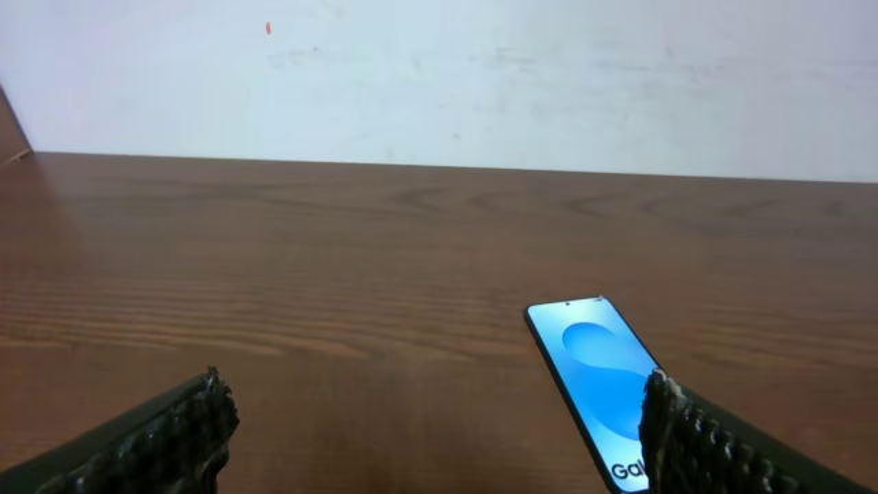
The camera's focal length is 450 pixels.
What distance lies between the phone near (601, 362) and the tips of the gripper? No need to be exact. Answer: 25 cm
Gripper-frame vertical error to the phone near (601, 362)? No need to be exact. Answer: 14 cm down
